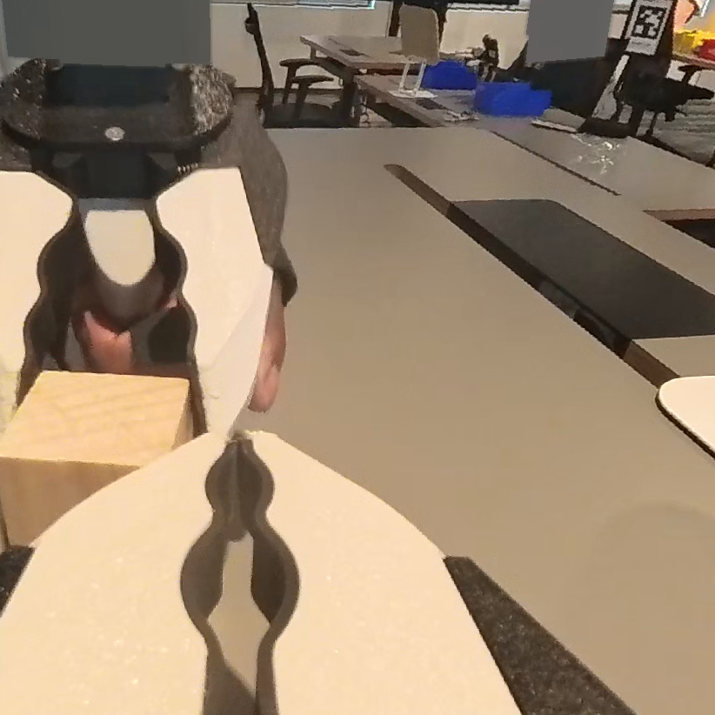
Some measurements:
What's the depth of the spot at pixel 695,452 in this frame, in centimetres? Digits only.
34.2
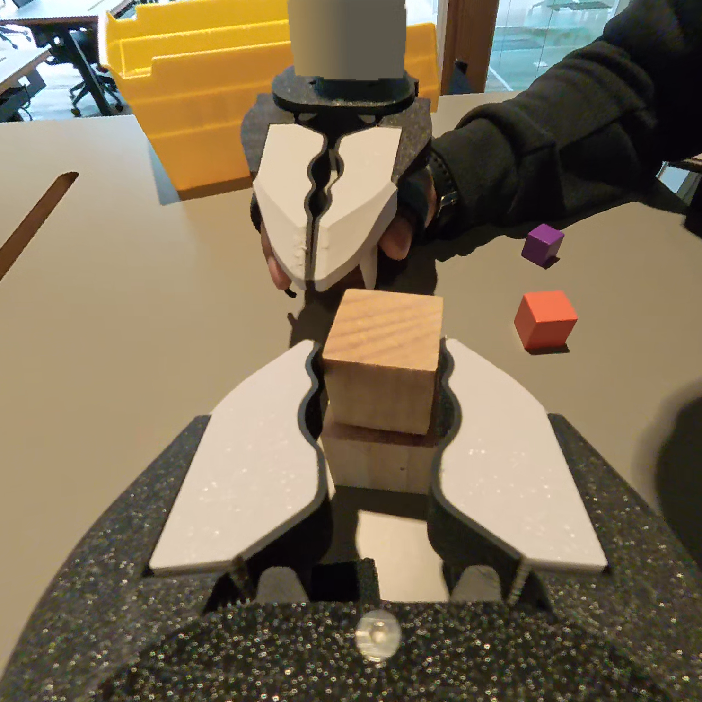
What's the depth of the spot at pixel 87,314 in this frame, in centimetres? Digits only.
29.0
